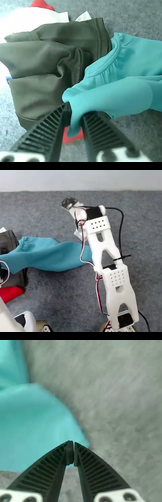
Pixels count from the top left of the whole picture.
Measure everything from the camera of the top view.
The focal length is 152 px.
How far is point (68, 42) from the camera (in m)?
0.270
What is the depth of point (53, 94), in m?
0.237
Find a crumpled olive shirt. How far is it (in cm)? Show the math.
Location: (45, 67)
Edge pixels: (9, 85), (107, 51)
Apparent size = √((107 − 9)² + (85 − 51)²) = 104 px
Real size ≈ 17.3 cm
Depth = focal length × real size ÷ apparent size = 152 × 17.3 ÷ 104 = 25.3 cm
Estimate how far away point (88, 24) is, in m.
0.280
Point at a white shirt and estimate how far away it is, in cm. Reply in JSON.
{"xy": [42, 18], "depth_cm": 33.6}
